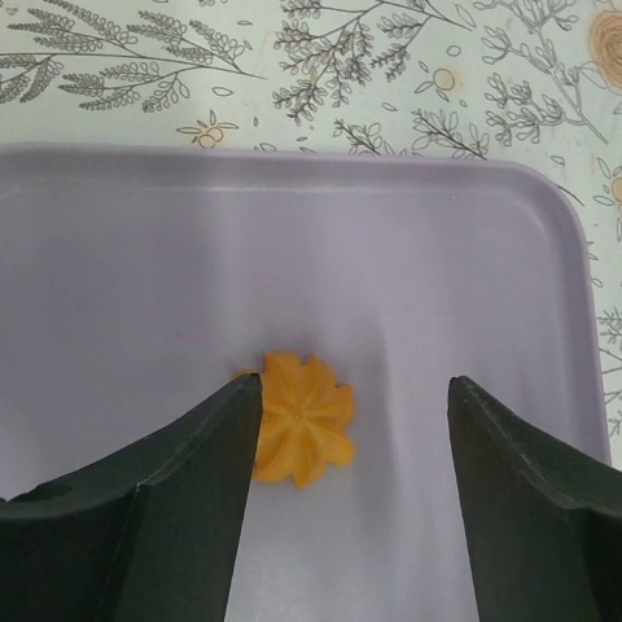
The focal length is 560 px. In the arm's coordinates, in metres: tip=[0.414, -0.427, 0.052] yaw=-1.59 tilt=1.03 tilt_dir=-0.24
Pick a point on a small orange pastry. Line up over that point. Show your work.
Small orange pastry: at (306, 398)
Where the gripper would land: (324, 387)
Error right in the picture ≈ -0.006 m
Error up in the picture ≈ -0.004 m
Picture right, in the arm's axes = (cos(yaw), sin(yaw)) = (cos(-1.59), sin(-1.59)) = (-0.019, -1.000)
Picture up, in the arm's axes = (-sin(yaw), cos(yaw)) = (1.000, -0.019)
Move = error right · picture right + error up · picture up = -0.006 · (-0.019, -1.000) + (-0.004) · (1.000, -0.019) = (-0.004, 0.006) m
Goal = tip + move = (0.414, -0.427) + (-0.004, 0.006) = (0.410, -0.421) m
Length of the move = √((-0.004)² + 0.006²) = 0.007 m
Lined up already (within 0.02 m)? 0.007 < 0.02, so yes
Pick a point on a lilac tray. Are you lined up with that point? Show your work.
Lilac tray: at (108, 268)
Where the gripper would land: (324, 387)
Error right in the picture ≈ -0.067 m
Error up in the picture ≈ 0.035 m
Picture right, in the arm's axes = (cos(yaw), sin(yaw)) = (cos(-1.59), sin(-1.59)) = (-0.019, -1.000)
Picture up, in the arm's axes = (-sin(yaw), cos(yaw)) = (1.000, -0.019)
Move = error right · picture right + error up · picture up = -0.067 · (-0.019, -1.000) + 0.035 · (1.000, -0.019) = (0.036, 0.066) m
Goal = tip + move = (0.414, -0.427) + (0.036, 0.066) = (0.450, -0.361) m
Length of the move = √(0.036² + 0.066²) = 0.075 m
Lined up (within 0.02 m)? 0.075 ≥ 0.02, so no
